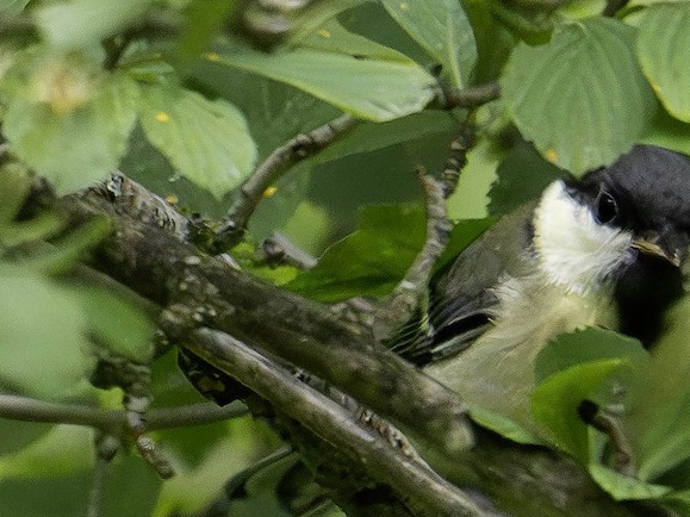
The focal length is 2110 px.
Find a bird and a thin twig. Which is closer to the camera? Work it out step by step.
Bird: at (570, 286), depth ≈ 34.7 cm
Thin twig: at (434, 240), depth ≈ 25.2 cm
Compare the depths: 25.2 < 34.7
Answer: thin twig
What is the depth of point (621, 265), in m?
0.345
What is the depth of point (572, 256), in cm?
35.4
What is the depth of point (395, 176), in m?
0.333
